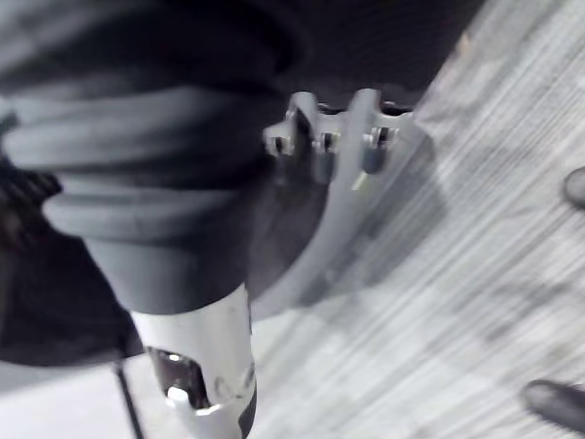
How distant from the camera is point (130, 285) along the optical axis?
0.205 ft

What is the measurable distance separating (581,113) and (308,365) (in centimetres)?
76.2

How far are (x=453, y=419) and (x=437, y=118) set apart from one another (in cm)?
57.8

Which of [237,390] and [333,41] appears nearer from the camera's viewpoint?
[333,41]

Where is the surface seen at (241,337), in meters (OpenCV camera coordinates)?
(-0.014, 0.032, 0.078)

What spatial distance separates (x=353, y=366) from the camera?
69.1 centimetres

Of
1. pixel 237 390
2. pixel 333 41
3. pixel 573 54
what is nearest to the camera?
pixel 333 41

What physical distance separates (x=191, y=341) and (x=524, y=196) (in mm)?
591

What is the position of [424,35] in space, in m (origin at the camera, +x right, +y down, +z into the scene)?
(0.024, -0.033, 0.054)

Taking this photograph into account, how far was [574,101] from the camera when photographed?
449mm

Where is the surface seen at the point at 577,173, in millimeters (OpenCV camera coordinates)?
(435, -70, 448)

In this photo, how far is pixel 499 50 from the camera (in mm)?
509

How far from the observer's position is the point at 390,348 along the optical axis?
631 millimetres

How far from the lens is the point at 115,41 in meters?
0.041

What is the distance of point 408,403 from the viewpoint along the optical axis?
1.969 feet

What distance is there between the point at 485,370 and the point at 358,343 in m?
0.254

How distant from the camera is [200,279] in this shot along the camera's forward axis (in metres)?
0.063

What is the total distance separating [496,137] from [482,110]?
0.183ft

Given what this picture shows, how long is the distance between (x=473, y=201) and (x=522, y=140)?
119 millimetres

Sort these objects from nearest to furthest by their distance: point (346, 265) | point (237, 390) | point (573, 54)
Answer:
point (237, 390) < point (573, 54) < point (346, 265)

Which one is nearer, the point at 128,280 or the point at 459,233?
the point at 128,280

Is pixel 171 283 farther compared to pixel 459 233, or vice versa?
pixel 459 233

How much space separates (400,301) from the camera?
0.620 meters
